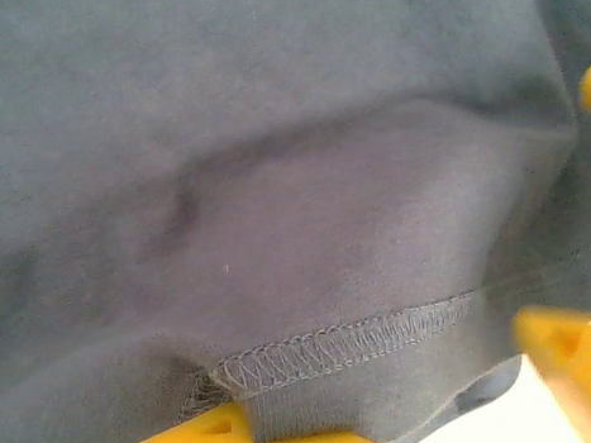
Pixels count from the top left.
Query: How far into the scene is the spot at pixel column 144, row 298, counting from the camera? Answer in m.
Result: 0.147
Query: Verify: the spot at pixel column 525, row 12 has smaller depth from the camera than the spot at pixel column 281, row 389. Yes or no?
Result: No
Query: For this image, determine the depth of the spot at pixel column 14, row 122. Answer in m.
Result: 0.151
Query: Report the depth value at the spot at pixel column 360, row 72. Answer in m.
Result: 0.175
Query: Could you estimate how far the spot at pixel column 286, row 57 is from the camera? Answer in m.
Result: 0.171
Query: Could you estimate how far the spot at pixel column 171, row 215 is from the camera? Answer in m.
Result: 0.159
